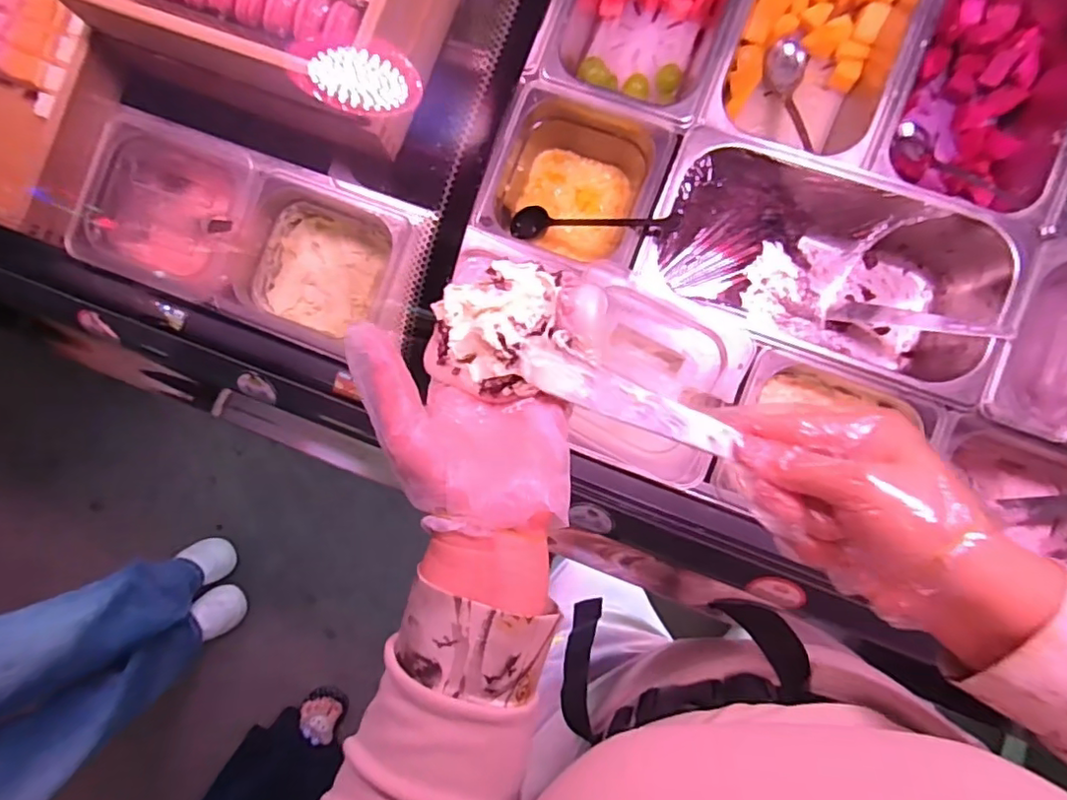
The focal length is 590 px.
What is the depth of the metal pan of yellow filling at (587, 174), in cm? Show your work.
Edge pixels: (495, 147), (655, 204)
Real span: about 17.7 cm
Apparent span = sqrt((655 - 495)^2 + (204 - 147)^2) = 170 px
Depth = focal length * real span / apparent span = 590 * 17.7 / 170 = 61.4 cm
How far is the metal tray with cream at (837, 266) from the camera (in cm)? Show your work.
Edge pixels: (659, 202), (1002, 322)
Real span: about 36.4 cm
Apparent span = sqrt((1002 - 659)^2 + (322 - 202)^2) = 363 px
Depth = focal length * real span / apparent span = 590 * 36.4 / 363 = 59.2 cm
